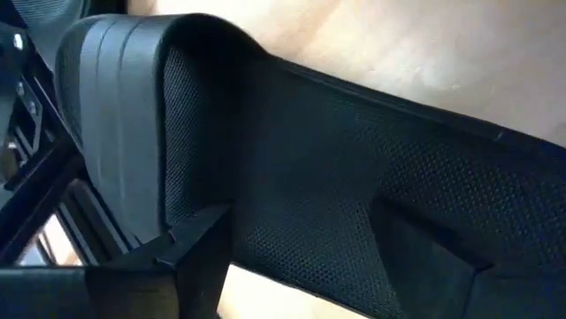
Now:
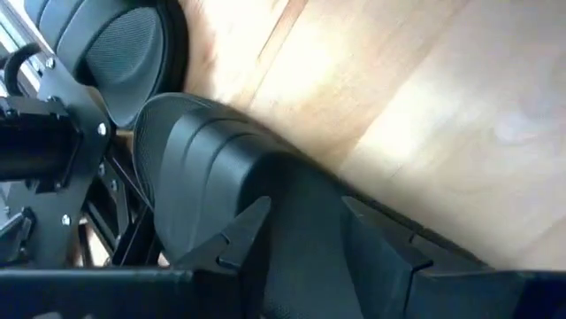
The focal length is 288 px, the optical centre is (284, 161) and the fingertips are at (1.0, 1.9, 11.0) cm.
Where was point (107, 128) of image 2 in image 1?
[23, 40]
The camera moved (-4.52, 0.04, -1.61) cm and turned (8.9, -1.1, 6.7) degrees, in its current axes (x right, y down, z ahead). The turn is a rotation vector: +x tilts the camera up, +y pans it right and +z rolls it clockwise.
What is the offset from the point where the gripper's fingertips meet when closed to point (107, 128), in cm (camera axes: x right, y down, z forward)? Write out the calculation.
Match in image 1: (23, 40)
Lens distortion: small
Without the rotation = (23, 40) rotated by (-8.9, 1.1, -6.7) degrees = (35, 120)
Disparity in x = 35 - 107 = -72 px
Pixels from centre = 35 - 284 = -249 px
Depth = (focal length * move right - pixels from centre * move ahead) / disparity = (288 * (-4.52) - (-249) * (-1.61)) / (-72) = (-1301.76 - 400.89) / (-72) = -1702.65 / (-72) = 23.6 cm
Right of the camera ~ -14.7 cm
Down from the camera ~ -2.8 cm
Offset = (right, down, depth) - fingertips = (-14.7, -2.8, 23.6) - (1.0, 1.9, 11.0) = (-15.7, -4.7, 12.6) cm
Between the fingers? no
